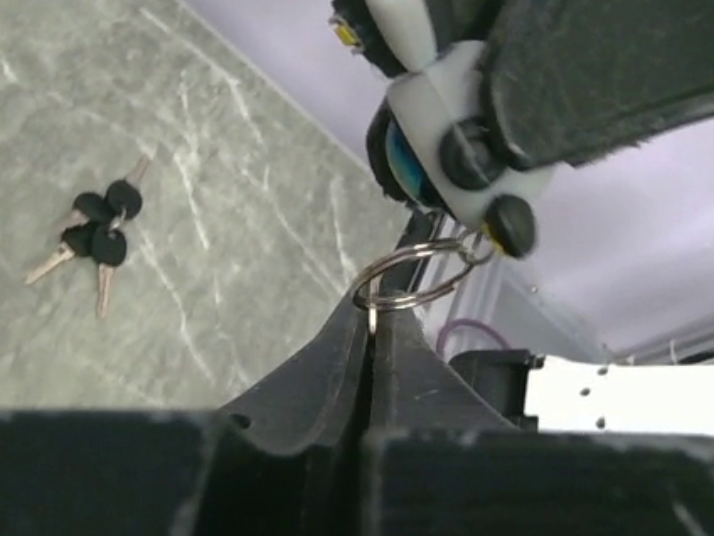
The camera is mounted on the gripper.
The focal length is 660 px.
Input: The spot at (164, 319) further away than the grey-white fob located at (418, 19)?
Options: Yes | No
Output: Yes
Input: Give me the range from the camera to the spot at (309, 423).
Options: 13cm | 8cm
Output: 8cm
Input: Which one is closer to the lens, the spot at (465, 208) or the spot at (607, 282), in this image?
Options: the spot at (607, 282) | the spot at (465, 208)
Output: the spot at (465, 208)
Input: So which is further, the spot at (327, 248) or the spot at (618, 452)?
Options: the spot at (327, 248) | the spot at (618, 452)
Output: the spot at (327, 248)
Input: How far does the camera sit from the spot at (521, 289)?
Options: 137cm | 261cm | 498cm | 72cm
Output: 72cm
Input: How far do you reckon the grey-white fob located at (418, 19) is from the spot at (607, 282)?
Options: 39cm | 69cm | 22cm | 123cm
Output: 69cm
